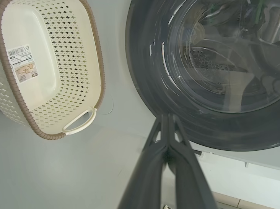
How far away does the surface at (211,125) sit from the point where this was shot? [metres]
0.460
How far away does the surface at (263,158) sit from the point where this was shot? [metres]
0.461
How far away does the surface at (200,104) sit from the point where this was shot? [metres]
0.489
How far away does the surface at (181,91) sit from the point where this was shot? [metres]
0.498
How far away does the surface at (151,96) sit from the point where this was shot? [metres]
0.484
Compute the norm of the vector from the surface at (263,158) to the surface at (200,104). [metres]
0.220
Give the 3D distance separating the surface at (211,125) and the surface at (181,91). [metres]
0.120
